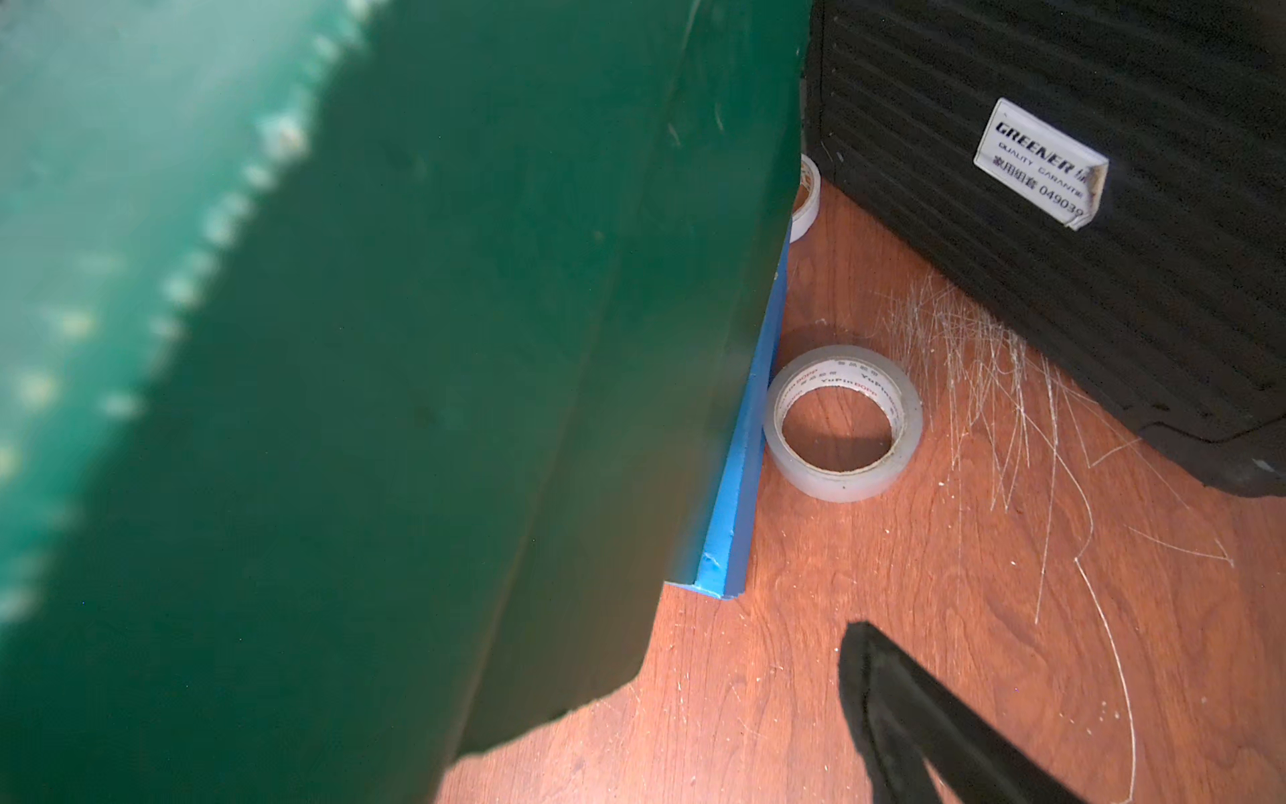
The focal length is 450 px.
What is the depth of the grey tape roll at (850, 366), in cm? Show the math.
Real size: about 10.2 cm
Opposite edges: (832, 501), (854, 346)
Apparent size = sqrt((854 - 832)^2 + (501 - 346)^2) = 157 px
Distance = focal length * real size / apparent size = 450 * 10.2 / 157 = 29.2 cm
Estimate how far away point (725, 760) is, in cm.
30.1
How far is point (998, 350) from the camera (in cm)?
32.3
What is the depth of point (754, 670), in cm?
31.2
